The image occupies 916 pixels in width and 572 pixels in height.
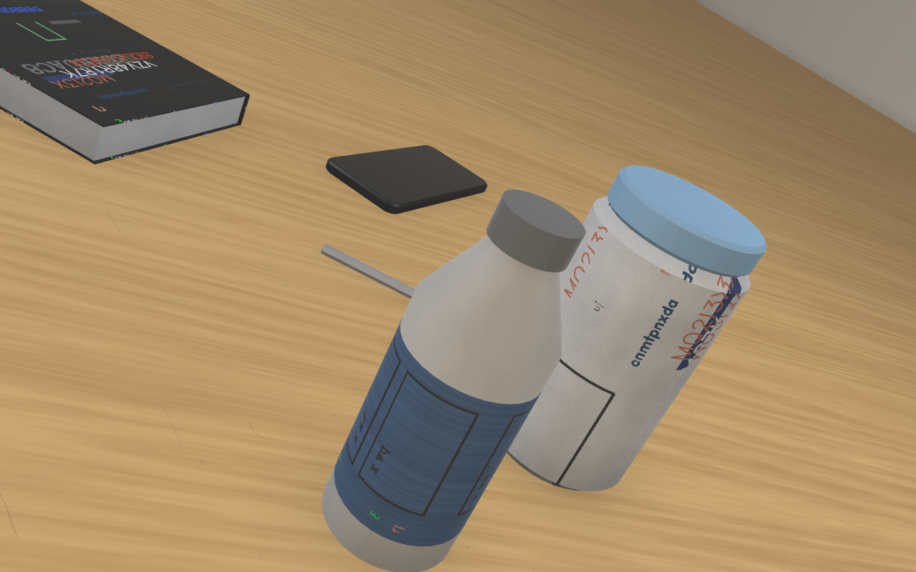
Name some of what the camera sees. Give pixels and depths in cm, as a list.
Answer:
- phone (406,177): 62.8 cm

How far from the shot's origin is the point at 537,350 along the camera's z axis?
273 mm

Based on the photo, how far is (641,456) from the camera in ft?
1.47

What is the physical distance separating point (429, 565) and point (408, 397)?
0.08 m

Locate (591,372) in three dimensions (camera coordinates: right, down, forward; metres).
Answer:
(0.058, 0.038, 0.362)

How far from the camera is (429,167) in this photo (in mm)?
667

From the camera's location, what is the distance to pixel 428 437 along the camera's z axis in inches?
11.09

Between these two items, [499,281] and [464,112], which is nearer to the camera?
[499,281]

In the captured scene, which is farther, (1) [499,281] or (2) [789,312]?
(2) [789,312]

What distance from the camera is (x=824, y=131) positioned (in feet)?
6.62

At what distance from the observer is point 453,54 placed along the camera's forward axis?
1.08 meters

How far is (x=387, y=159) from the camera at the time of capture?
64.3 cm

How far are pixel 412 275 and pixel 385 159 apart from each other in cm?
15.8

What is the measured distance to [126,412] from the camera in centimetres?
32.4

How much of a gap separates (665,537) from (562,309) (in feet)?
0.41

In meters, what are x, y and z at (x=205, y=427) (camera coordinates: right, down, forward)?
(-0.102, 0.057, 0.334)

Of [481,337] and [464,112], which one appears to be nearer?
[481,337]

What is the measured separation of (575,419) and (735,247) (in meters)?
0.10
